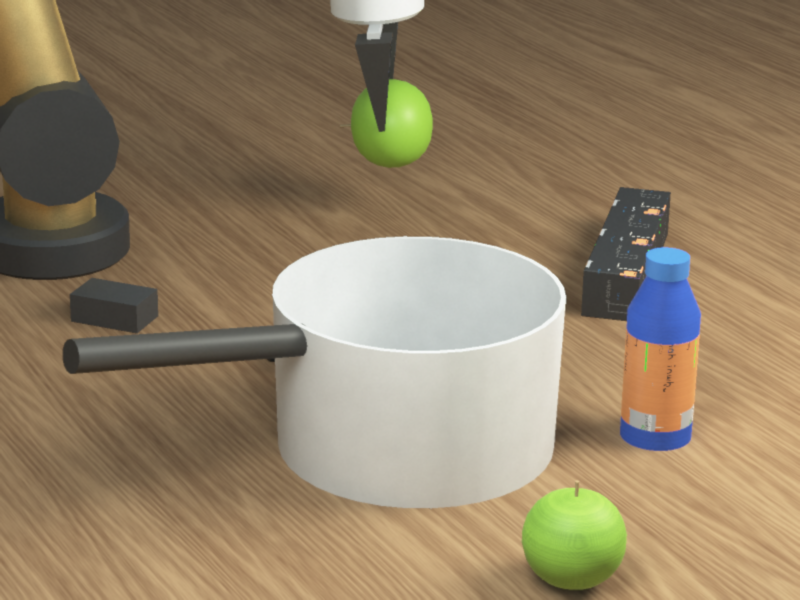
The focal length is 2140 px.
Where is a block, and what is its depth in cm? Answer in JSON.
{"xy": [114, 305], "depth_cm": 166.2}
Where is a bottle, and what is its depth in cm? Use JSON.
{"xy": [661, 355], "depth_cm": 146.8}
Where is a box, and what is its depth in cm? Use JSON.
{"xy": [624, 251], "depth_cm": 172.9}
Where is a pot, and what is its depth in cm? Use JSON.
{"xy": [391, 397], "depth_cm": 138.4}
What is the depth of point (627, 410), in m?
1.500
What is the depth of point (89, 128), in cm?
172.7
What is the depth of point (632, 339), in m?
1.478
